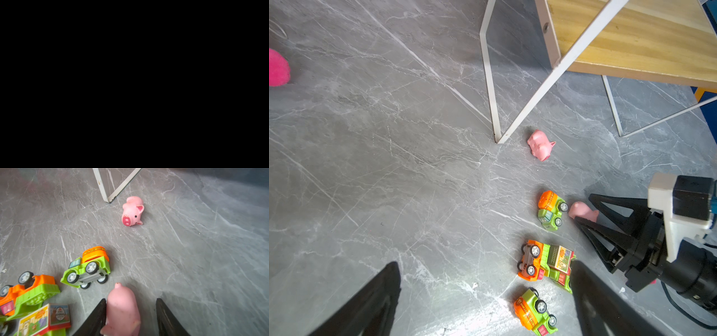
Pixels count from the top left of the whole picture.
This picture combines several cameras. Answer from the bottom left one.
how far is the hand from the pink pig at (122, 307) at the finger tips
Something like 1.5 centimeters.
